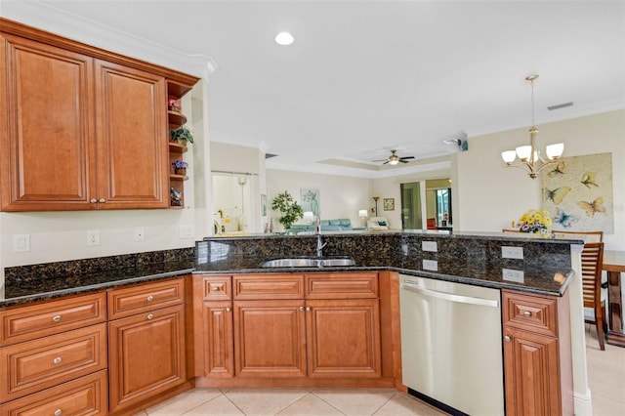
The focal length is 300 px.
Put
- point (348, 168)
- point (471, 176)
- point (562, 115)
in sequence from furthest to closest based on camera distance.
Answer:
point (348, 168)
point (471, 176)
point (562, 115)

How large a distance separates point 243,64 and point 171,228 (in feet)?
5.22

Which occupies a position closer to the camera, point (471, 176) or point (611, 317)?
point (611, 317)

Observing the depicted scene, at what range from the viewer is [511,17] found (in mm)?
2082

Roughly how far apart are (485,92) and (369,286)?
2820mm

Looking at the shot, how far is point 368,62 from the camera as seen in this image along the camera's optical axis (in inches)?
105

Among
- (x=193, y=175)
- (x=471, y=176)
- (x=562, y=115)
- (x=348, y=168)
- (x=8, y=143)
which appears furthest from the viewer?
(x=348, y=168)

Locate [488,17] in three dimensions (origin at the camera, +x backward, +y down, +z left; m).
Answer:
(-2.07, -1.33, -1.23)

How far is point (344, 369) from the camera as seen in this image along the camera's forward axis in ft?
6.86

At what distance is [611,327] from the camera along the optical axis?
9.18ft

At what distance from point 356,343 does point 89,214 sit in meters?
2.17

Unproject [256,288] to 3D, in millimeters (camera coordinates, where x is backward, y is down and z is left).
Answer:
(-2117, 574, 400)

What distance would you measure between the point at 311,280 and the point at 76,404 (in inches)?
58.8

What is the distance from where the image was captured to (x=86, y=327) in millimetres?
1680

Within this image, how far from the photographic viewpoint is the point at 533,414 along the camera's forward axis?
146 cm

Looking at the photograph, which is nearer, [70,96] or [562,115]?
[70,96]

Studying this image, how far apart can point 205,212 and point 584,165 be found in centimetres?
479

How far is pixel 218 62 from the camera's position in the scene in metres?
2.62

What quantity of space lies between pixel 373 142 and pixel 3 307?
5457 mm

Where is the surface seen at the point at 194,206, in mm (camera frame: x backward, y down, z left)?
(-2684, -13, 1062)

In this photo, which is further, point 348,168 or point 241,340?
point 348,168

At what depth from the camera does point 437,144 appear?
6.12m

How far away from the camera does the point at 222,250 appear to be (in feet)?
8.84
